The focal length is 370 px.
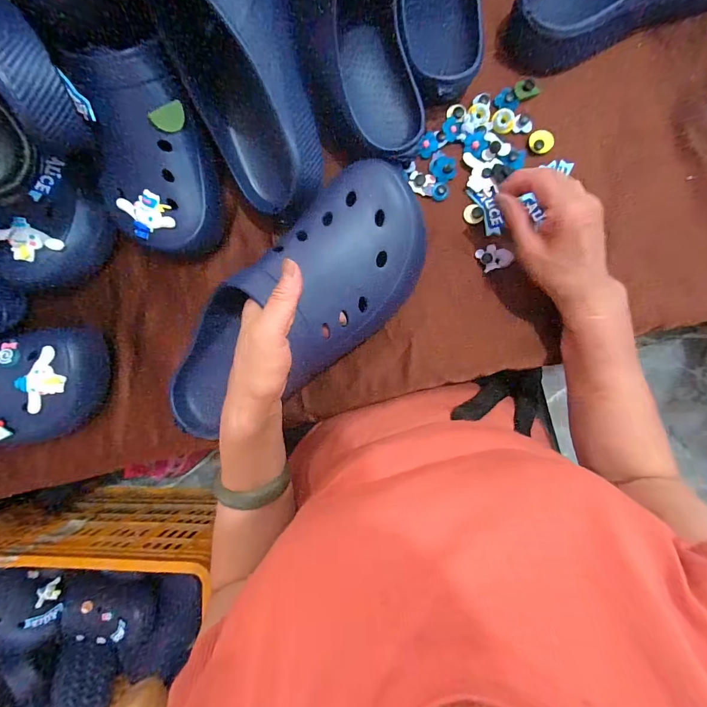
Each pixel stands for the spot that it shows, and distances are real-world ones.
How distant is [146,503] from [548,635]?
96.1 centimetres

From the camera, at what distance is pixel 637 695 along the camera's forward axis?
0.469 feet

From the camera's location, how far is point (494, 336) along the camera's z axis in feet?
1.204

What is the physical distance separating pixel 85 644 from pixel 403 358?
36.34 inches

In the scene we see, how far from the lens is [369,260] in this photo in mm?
308

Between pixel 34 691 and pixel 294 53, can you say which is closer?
pixel 294 53

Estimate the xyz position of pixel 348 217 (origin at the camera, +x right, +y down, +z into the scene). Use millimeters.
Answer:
(-4, -113, 302)

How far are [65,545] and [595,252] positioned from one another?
0.917 meters

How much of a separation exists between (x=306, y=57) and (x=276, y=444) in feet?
1.139

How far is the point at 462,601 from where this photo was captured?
0.187 meters

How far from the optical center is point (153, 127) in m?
0.329

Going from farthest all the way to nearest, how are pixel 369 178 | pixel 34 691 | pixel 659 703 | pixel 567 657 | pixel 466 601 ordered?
pixel 34 691
pixel 369 178
pixel 466 601
pixel 567 657
pixel 659 703

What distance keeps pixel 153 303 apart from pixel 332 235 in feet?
0.770

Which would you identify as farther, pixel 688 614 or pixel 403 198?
pixel 403 198

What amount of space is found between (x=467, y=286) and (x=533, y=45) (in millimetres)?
268

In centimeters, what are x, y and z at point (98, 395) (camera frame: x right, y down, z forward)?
(-26.1, 4.2, 38.9)

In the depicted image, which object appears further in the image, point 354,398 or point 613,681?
point 354,398

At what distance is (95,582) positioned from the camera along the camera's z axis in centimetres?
77.3

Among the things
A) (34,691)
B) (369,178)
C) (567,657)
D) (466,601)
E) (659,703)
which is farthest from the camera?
(34,691)

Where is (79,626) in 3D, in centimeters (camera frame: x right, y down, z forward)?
(-54.7, 54.4, 76.6)

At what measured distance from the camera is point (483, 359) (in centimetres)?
36.6

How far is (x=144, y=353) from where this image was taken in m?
0.406

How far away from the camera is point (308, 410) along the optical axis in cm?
38.4
